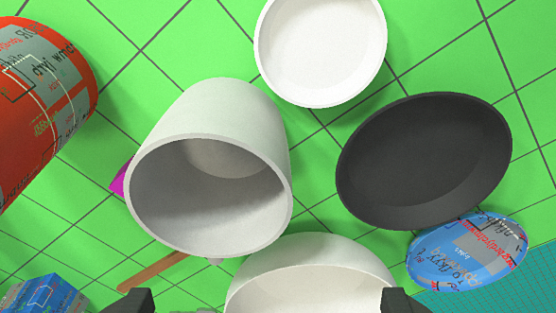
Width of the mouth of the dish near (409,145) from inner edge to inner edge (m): 0.106
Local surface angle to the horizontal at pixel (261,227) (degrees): 88
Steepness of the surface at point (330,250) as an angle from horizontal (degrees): 83
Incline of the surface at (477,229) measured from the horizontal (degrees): 0
